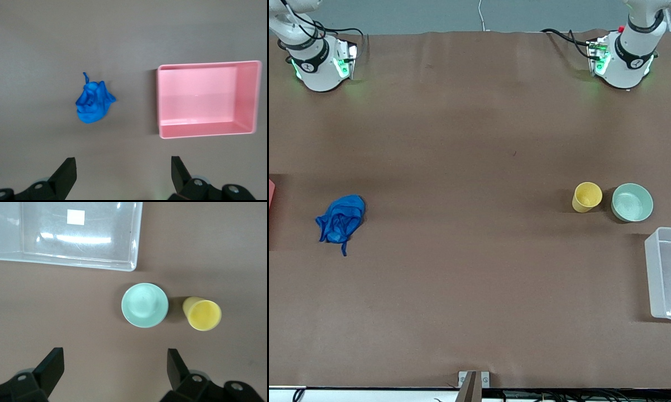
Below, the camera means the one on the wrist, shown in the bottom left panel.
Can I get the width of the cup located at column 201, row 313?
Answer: 9.3 centimetres
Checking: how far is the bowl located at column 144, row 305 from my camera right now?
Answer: 51.5 centimetres
